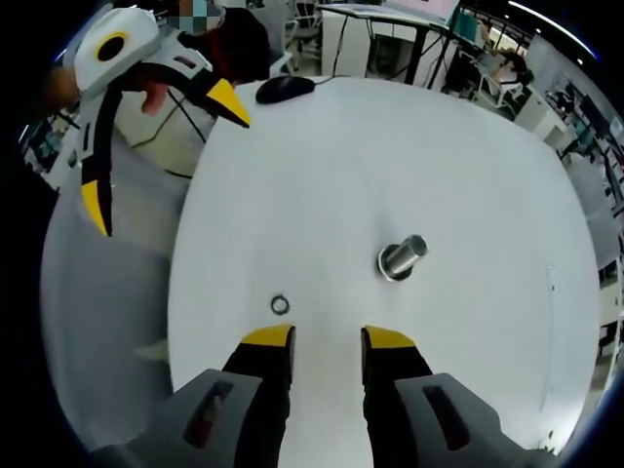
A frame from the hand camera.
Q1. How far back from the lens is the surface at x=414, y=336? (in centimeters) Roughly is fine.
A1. Approx. 17 centimeters.

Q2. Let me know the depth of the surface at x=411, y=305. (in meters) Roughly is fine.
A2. Approx. 0.18 meters.

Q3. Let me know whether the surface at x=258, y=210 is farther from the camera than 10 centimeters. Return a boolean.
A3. True

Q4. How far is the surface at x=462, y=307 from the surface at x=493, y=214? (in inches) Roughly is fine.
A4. Approx. 6 inches.

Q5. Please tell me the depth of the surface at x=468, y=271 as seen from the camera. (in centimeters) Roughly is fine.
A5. Approx. 20 centimeters.

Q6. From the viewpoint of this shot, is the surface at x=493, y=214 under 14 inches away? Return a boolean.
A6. True

